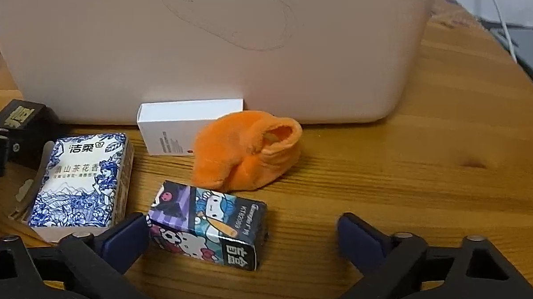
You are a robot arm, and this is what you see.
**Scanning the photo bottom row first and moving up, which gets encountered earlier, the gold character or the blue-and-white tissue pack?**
the blue-and-white tissue pack

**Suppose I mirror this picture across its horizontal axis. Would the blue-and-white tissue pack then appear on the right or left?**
left

